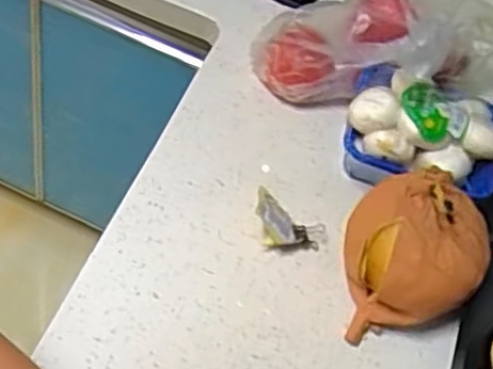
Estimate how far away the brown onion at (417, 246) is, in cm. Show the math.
Endpoints: (417, 169), (417, 328)
Physical size ≈ 13.5 cm
Size in the image = 328 - 169 = 159 px
Focal length ≈ 700 px
Depth = focal length · physical size / size in the image = 700 · 13.5 / 159 = 59.4 cm
